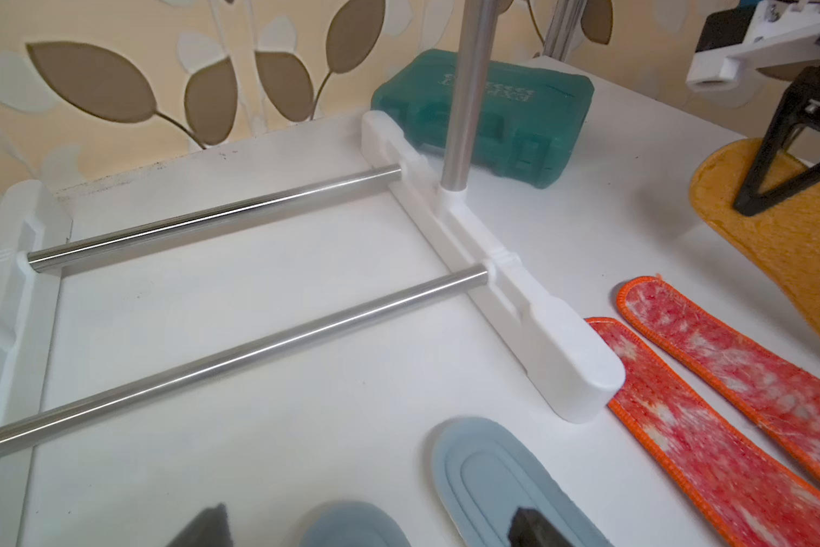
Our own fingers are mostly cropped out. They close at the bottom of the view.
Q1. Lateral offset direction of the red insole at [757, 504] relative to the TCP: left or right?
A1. Right

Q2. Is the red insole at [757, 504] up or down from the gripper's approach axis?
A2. Down

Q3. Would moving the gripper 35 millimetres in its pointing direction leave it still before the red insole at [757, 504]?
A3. Yes

